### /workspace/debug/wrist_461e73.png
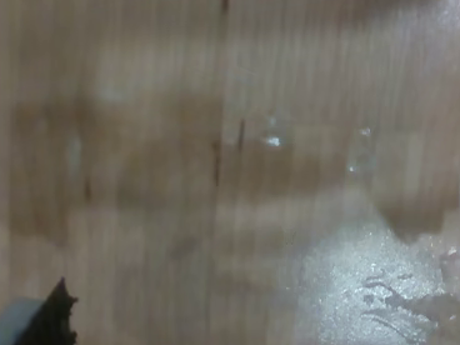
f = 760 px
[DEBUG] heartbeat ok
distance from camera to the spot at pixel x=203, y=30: 147 mm
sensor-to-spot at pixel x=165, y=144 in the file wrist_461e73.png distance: 155 mm
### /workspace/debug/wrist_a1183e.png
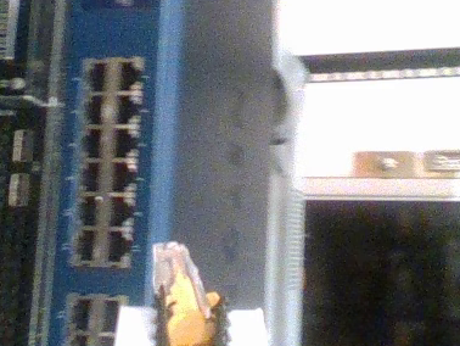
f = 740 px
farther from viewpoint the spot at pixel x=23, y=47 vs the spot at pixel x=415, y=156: The spot at pixel x=415, y=156
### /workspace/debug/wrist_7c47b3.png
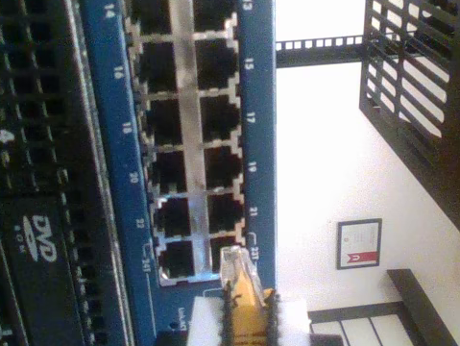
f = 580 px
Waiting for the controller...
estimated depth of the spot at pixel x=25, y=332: 160 mm
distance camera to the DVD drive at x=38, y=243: 147 mm
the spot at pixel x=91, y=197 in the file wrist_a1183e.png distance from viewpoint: 306 mm
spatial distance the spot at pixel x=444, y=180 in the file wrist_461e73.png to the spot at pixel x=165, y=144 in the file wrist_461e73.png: 58 mm
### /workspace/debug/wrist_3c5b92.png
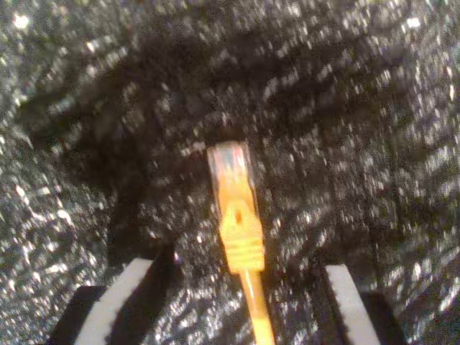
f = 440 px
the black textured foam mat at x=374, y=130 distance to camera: 126 mm
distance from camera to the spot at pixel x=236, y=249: 129 mm
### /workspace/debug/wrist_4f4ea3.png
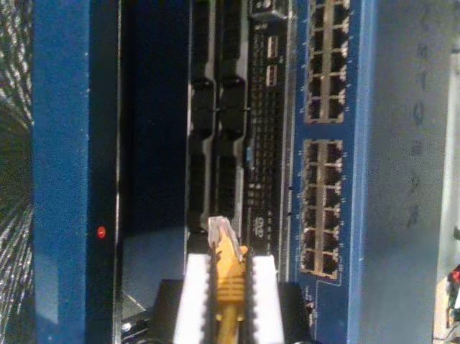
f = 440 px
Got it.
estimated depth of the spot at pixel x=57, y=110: 366 mm
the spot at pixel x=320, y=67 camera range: 279 mm
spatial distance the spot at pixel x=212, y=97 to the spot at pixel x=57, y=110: 138 mm
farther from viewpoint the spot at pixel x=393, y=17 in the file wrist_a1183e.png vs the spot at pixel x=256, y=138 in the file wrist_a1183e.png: The spot at pixel x=393, y=17 in the file wrist_a1183e.png
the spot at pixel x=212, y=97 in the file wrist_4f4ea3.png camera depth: 319 mm
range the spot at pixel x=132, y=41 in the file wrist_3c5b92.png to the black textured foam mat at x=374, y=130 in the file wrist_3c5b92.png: 71 mm
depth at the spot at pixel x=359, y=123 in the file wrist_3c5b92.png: 125 mm
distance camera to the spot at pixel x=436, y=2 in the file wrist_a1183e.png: 2141 mm
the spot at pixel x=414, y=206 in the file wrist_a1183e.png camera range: 1928 mm
